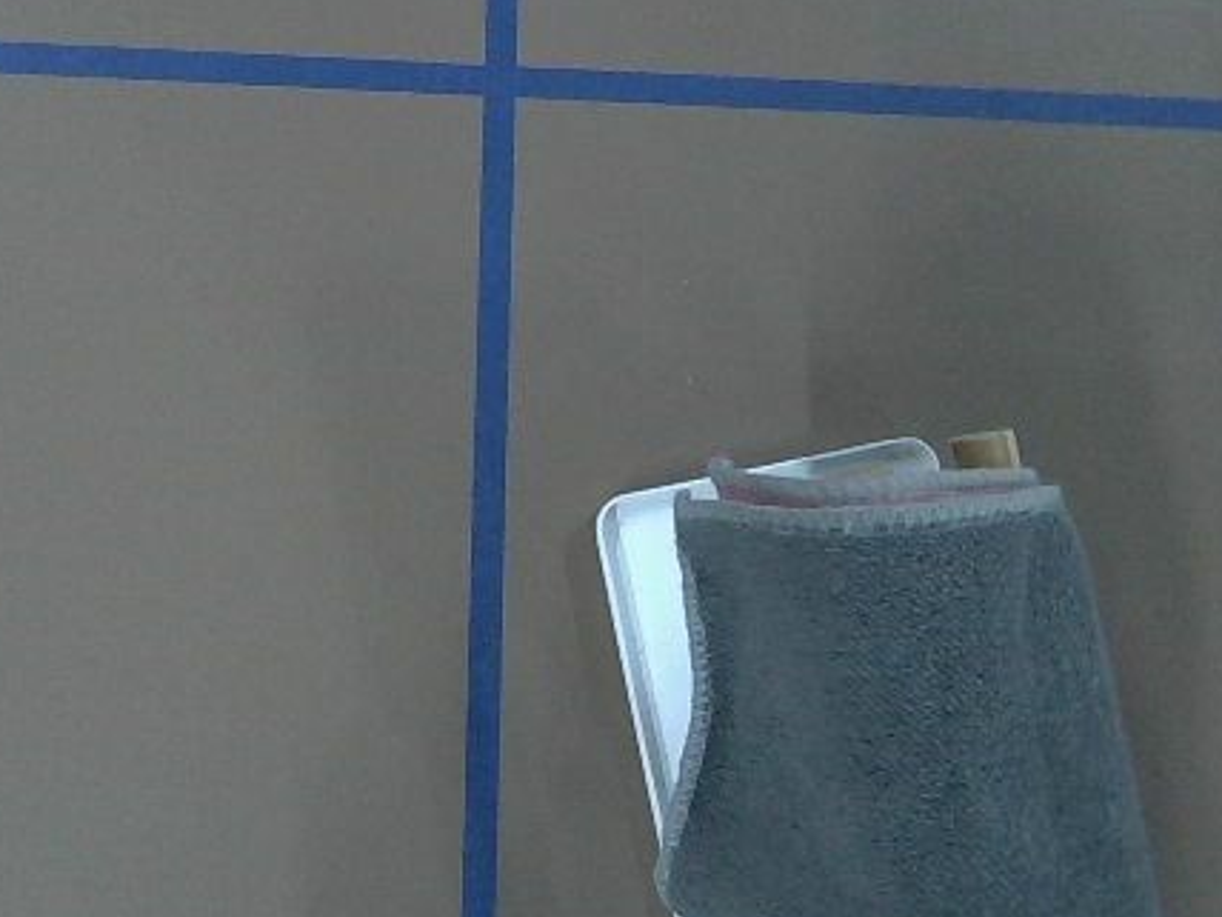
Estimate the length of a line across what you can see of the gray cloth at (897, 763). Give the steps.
True span ≈ 9.8 cm
Endpoints: (681, 769), (1126, 758)
Apparent span = sqrt((1126 - 681)^2 + (769 - 758)^2) = 445 px
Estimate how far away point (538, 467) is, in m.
0.399
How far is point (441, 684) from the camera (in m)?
0.390
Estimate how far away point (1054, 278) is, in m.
0.415
